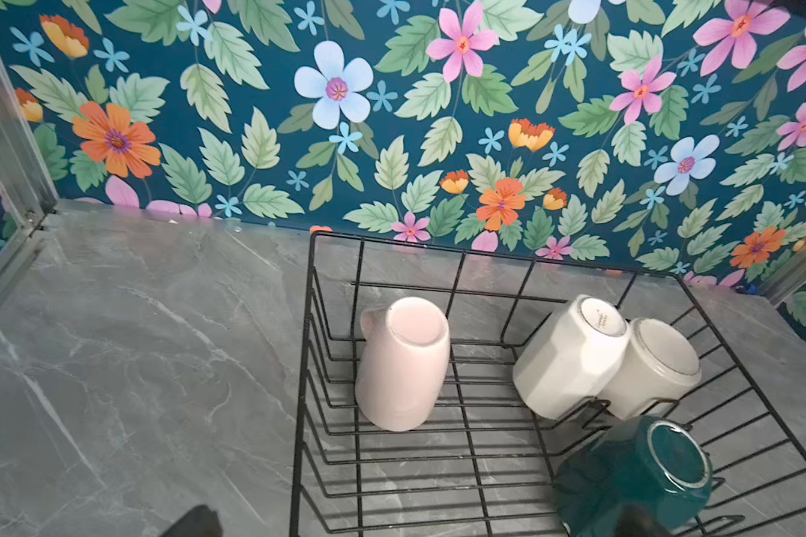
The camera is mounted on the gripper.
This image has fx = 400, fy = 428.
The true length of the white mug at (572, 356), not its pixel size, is 12.7 cm.
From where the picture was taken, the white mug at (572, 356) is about 37.2 cm away.
